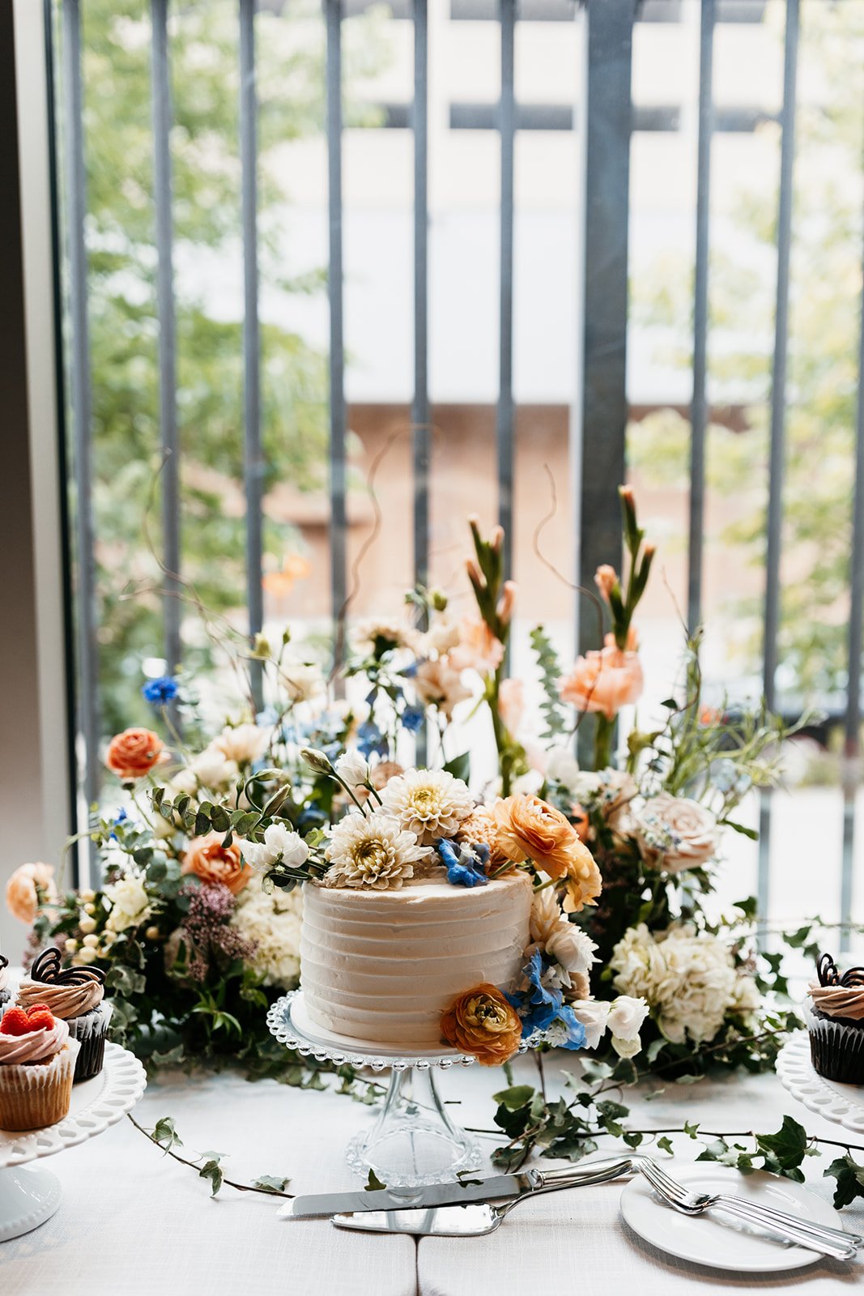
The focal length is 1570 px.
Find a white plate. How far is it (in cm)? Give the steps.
Pixel: (725, 1229)
Edges: (621, 1211), (841, 1226)
Size in pixels = √((841 − 621)² + (1226 − 1211)²) = 221 px
Physical size ≈ 15.0 cm
Depth = focal length × physical size ÷ size in pixels = 1570 × 15.0 ÷ 221 = 106.6 cm
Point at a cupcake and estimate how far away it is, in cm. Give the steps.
Pixel: (71, 1006)
Edges: (41, 952), (101, 1068)
Size in pixels = √((101 − 41)² + (1068 − 952)²) = 131 px
Physical size ≈ 9.3 cm
Depth = focal length × physical size ÷ size in pixels = 1570 × 9.3 ÷ 131 = 111.5 cm
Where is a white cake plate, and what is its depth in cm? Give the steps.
Pixel: (404, 1107)
Edges: (285, 995), (459, 1172)
Size in pixels = √((459 − 285)² + (1172 − 995)²) = 248 px
Physical size ≈ 18.3 cm
Depth = focal length × physical size ÷ size in pixels = 1570 × 18.3 ÷ 248 = 115.9 cm
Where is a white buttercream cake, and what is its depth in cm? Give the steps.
Pixel: (407, 954)
Edges: (300, 985), (529, 918)
Size in pixels = √((529 − 300)² + (985 − 918)²) = 239 px
Physical size ≈ 16.3 cm
Depth = focal length × physical size ÷ size in pixels = 1570 × 16.3 ÷ 239 = 107.1 cm
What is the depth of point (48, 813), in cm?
155.8
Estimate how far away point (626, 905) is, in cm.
136.4
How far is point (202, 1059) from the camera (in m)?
1.35
